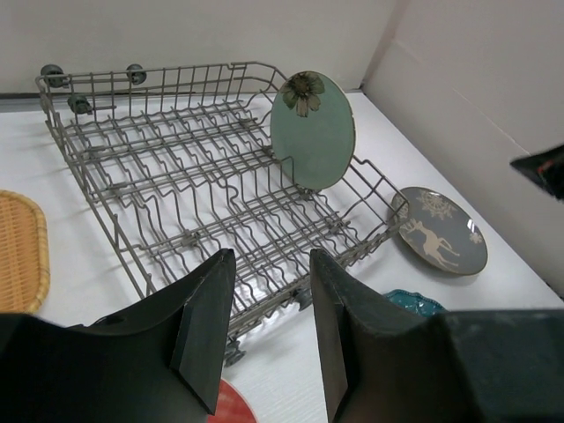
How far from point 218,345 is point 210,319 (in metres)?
0.02

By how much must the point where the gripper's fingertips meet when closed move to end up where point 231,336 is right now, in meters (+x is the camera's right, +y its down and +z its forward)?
(-0.054, 0.119, 0.240)

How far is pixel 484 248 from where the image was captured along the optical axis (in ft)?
2.23

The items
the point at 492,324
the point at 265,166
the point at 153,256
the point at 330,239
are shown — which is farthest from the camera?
the point at 265,166

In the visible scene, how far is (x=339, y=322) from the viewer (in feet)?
0.24

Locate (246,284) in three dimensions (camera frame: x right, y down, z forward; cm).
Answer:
(-5.3, 9.4, 47.7)

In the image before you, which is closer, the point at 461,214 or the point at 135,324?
the point at 135,324

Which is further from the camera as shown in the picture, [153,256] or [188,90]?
[188,90]

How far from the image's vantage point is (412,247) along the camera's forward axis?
2.034 ft

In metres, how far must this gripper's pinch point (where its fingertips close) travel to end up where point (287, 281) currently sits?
0.36

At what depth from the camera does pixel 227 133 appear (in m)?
0.67

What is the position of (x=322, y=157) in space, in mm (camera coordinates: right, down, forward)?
(63, -98, 575)

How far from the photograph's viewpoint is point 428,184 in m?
0.80

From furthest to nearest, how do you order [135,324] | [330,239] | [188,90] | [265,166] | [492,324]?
[188,90]
[265,166]
[330,239]
[135,324]
[492,324]

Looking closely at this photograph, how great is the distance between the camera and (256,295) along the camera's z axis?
474mm

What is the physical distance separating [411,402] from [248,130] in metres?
0.69

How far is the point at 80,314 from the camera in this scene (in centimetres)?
39.1

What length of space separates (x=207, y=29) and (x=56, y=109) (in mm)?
303

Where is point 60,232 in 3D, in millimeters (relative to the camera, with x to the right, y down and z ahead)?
(-290, 21, 442)

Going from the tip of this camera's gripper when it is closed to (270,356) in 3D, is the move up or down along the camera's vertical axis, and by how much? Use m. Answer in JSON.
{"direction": "down", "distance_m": 0.160}

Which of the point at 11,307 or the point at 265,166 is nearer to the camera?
the point at 11,307

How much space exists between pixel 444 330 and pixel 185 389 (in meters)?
0.06

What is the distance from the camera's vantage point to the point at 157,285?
0.44 meters

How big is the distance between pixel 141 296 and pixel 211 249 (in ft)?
0.39

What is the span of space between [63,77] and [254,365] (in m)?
0.48

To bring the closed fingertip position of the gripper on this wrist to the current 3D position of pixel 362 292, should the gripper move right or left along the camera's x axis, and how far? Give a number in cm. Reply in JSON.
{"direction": "right", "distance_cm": 2.7}

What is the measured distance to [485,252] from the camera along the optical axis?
0.68 metres
